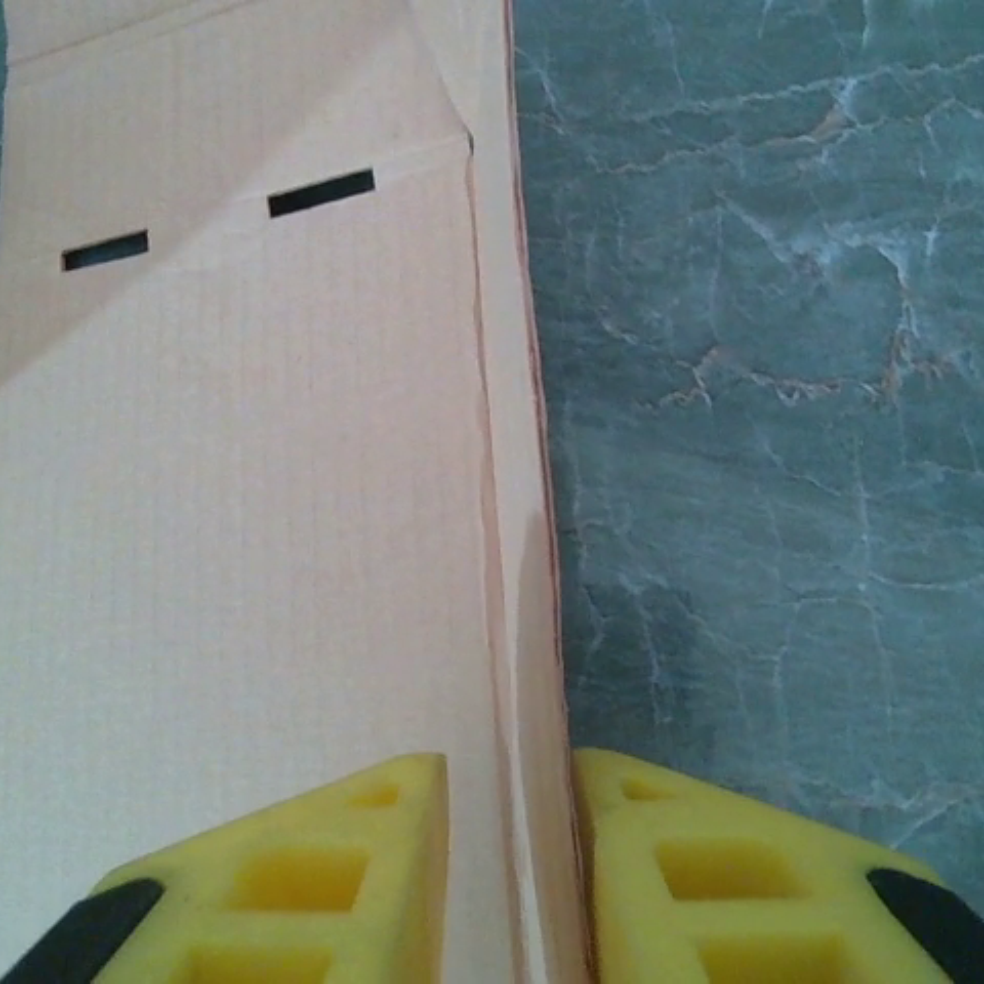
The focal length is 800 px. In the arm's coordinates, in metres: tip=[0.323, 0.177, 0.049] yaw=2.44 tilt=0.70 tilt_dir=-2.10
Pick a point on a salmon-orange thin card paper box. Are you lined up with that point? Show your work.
Salmon-orange thin card paper box: at (197, 534)
Where the gripper would land if lowered vertically: (533, 763)
Offset right in the picture ≈ -0.056 m
Offset up in the picture ≈ 0.035 m
Picture right, in the arm's axes = (cos(yaw), sin(yaw)) = (cos(2.44), sin(2.44)) = (-0.764, 0.645)
Picture up, in the arm's axes = (-sin(yaw), cos(yaw)) = (-0.645, -0.764)
Move = offset right × picture right + offset up × picture up = -0.056 × (-0.764, 0.645) + 0.035 × (-0.645, -0.764) = (0.020, -0.063) m
Target = tip + move = (0.323, 0.177) + (0.020, -0.063) = (0.343, 0.114) m
Length of the move = √(0.020² + (-0.063)²) = 0.066 m
Lined up (within 0.02 m)? 0.066 ≥ 0.02, so no
